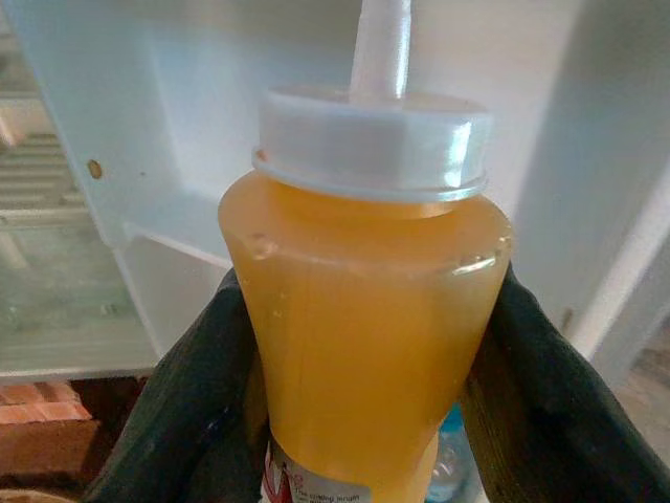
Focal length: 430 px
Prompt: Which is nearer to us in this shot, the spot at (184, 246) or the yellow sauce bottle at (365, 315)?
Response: the yellow sauce bottle at (365, 315)

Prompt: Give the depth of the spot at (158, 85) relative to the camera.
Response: 315 mm

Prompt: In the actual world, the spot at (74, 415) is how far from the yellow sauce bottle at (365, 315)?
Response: 927 mm

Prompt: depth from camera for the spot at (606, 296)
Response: 205 mm

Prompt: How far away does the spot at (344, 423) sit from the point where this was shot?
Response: 67 mm

